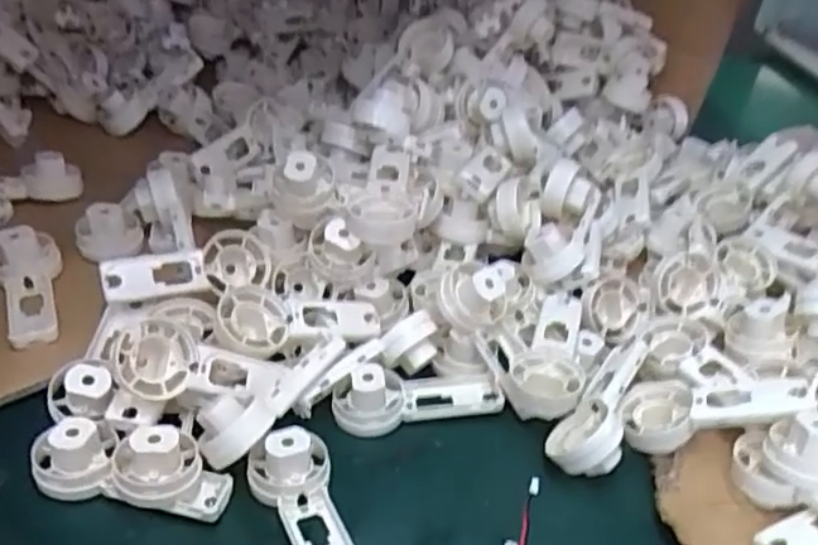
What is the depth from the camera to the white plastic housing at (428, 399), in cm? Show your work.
Edge pixels: (333, 419), (498, 387)
True span parallel to the image plane ≈ 9.2 cm
Apparent span = √((498 - 333)² + (419 - 387)²) = 168 px
Focal length ≈ 770 px
Depth = focal length × true span / apparent span = 770 × 9.2 / 168 = 42.2 cm
